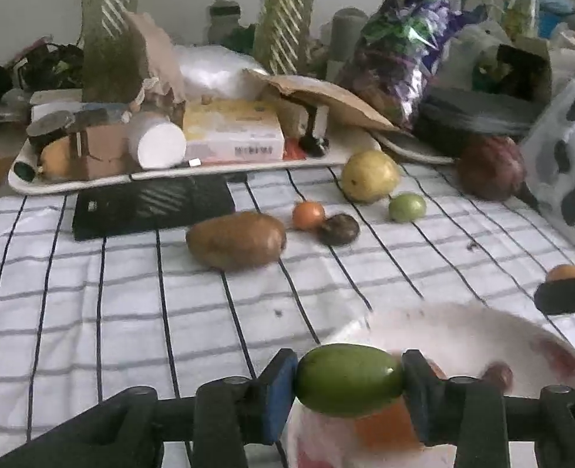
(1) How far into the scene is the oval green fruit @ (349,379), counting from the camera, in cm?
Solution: 13.0
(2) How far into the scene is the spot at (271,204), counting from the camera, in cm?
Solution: 40.9
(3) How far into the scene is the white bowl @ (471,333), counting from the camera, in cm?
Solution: 25.8
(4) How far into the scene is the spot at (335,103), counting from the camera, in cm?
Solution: 49.6
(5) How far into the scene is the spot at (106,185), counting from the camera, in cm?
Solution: 39.4
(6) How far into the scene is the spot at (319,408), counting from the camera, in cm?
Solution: 13.4
